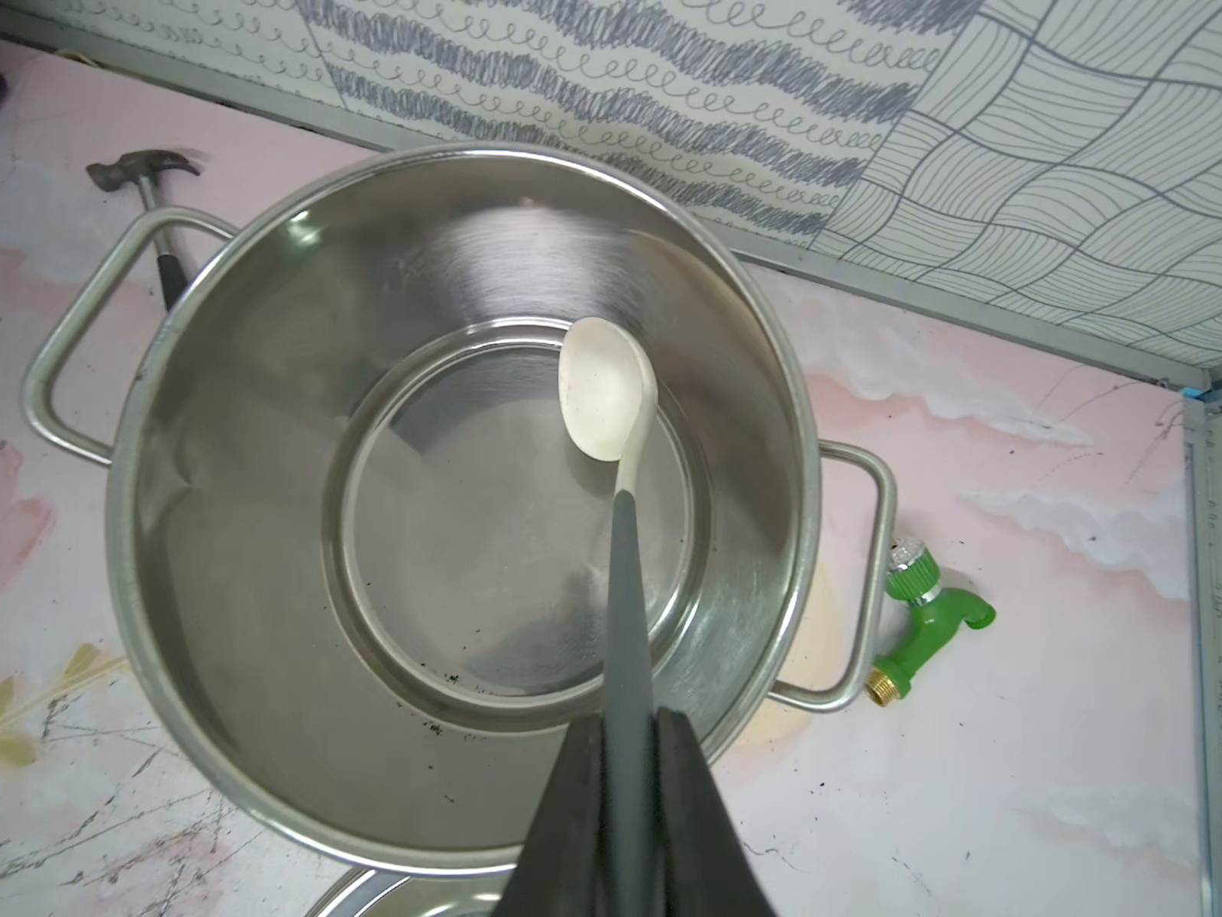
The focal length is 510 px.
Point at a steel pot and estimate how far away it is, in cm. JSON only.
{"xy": [357, 504], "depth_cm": 34.5}
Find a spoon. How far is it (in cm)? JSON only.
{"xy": [607, 377], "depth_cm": 29.3}
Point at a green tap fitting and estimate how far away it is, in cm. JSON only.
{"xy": [913, 584], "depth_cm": 34.2}
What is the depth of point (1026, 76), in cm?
28.7
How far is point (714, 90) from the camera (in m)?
0.339
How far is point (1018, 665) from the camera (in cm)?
37.0
